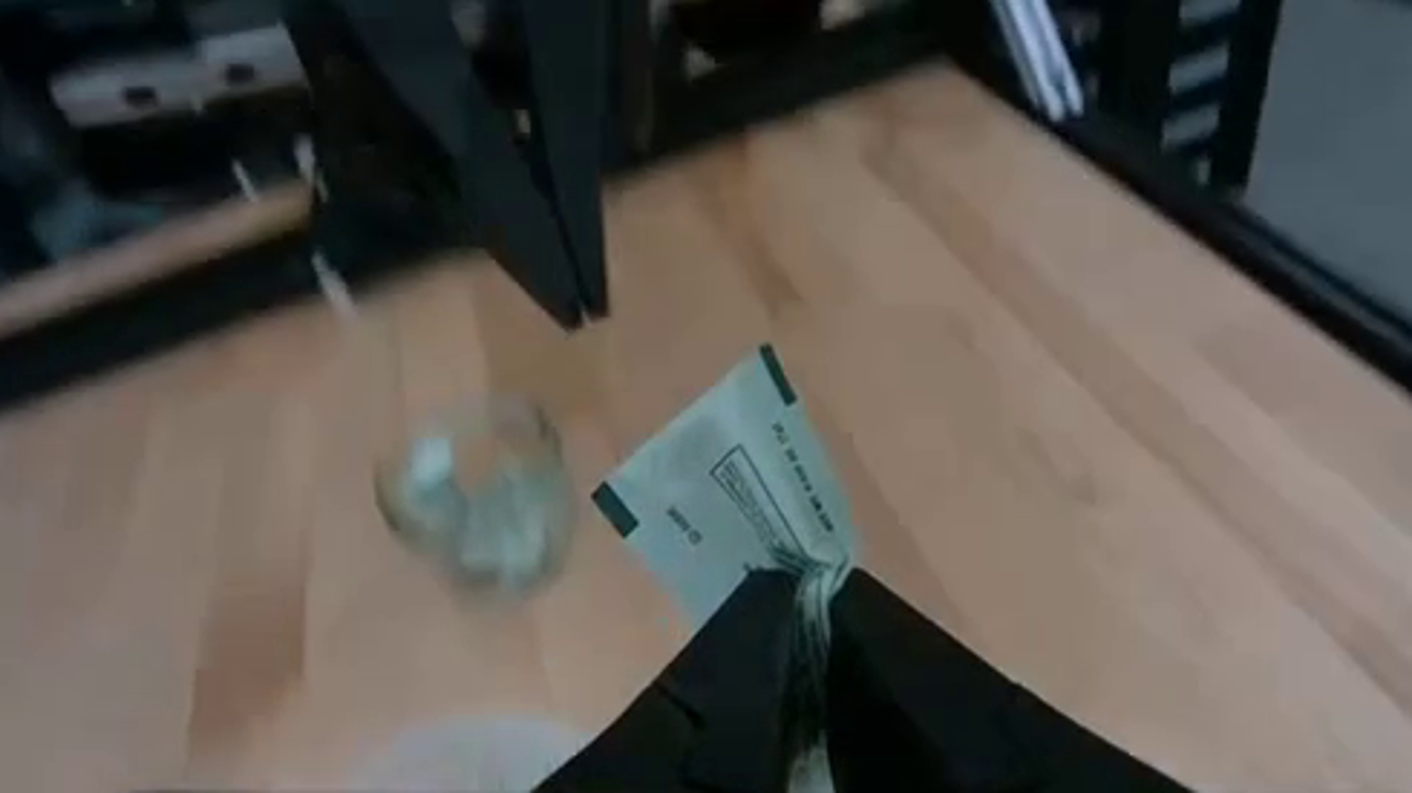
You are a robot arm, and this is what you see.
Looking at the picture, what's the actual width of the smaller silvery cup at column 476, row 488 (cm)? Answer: 6.5
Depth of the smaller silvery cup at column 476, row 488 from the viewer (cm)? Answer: 35.5
